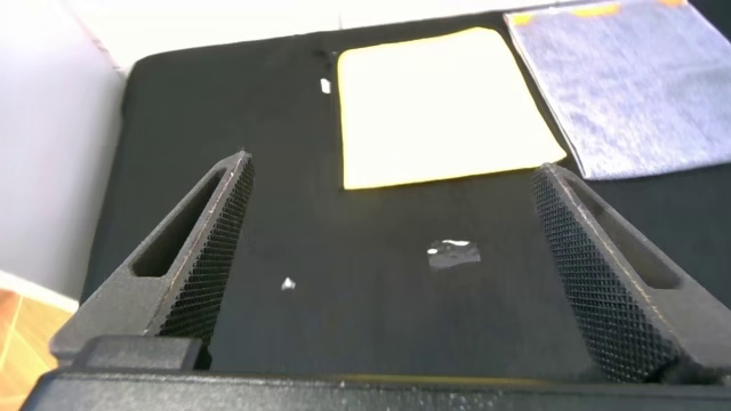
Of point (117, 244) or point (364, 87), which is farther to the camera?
point (364, 87)

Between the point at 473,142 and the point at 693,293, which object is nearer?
the point at 693,293

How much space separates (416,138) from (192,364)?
488 millimetres

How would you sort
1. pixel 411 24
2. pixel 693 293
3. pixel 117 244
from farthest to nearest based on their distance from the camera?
pixel 411 24 > pixel 117 244 > pixel 693 293

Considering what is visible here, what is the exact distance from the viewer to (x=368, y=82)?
0.583 m

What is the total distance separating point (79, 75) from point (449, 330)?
0.616m

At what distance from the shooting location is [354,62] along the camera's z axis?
1.996 feet

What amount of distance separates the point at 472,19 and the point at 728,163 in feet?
1.398

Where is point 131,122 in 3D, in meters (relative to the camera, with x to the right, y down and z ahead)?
(-0.355, -0.128, 0.575)

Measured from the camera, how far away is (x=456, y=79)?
22.76 inches

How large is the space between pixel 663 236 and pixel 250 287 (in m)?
0.487

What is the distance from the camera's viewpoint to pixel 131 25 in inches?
23.92

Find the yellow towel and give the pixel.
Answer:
(440, 109)

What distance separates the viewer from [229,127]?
55.7cm

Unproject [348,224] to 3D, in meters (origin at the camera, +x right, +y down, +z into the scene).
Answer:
(-0.012, 0.025, 0.460)

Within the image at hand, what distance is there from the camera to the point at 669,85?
542 millimetres

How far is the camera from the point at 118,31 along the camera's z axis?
0.611 metres

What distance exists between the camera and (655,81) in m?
0.547
